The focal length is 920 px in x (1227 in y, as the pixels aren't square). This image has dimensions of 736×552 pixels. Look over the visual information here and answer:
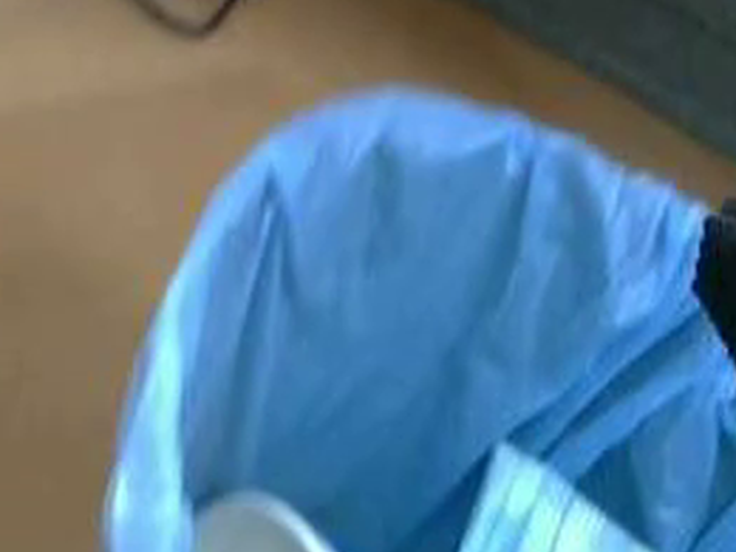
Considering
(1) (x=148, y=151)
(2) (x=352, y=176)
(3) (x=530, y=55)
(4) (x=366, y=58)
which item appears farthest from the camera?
(3) (x=530, y=55)

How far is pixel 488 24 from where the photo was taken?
0.884 meters

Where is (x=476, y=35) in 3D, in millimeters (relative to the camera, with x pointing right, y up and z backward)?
(99, 168, -861)

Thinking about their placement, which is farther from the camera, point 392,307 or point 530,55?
point 530,55

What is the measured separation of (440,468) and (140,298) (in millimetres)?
244

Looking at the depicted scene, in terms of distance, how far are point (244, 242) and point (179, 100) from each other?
16.62 inches

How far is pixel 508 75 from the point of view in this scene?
846mm

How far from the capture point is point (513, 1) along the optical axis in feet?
2.882

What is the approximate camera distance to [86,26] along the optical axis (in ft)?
2.091

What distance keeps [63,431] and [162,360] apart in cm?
30.1

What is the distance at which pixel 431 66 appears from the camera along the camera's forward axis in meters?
0.800

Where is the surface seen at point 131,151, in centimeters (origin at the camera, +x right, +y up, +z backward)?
(-15.7, 6.2, -59.1)

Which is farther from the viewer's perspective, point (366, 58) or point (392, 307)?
point (366, 58)

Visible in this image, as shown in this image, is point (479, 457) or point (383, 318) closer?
point (383, 318)

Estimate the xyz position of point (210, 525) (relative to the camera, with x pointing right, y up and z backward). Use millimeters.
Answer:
(-54, -64, -314)

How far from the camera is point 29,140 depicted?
556 mm

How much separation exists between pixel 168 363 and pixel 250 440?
126mm

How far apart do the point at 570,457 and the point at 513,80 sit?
548mm

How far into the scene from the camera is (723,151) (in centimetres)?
92.8

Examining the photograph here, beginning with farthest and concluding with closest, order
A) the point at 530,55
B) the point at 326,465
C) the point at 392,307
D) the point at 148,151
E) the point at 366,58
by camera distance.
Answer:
the point at 530,55 > the point at 366,58 > the point at 148,151 > the point at 326,465 > the point at 392,307

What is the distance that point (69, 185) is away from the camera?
1.808ft

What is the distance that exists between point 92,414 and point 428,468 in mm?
206

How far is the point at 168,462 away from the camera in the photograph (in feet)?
0.576
